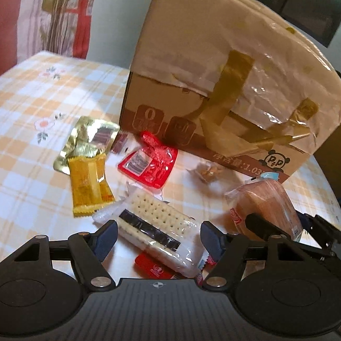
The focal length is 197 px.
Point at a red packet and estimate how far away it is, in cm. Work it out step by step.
Position in the image: (149, 168)
Endpoints: (133, 151), (170, 174)
Size in the image = √((170 - 133)² + (174 - 151)²) = 44 px
Actual size ≈ 5.4 cm
Depth = focal length · actual size / size in the image = 197 · 5.4 / 44 = 24.2 cm
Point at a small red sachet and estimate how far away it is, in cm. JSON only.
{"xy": [152, 267], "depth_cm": 16.2}
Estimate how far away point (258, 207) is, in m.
0.181
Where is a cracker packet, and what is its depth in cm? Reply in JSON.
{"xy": [152, 222], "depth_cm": 16.9}
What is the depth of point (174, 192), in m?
0.232
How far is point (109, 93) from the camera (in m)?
0.323
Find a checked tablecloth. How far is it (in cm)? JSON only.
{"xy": [5, 157], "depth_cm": 18.6}
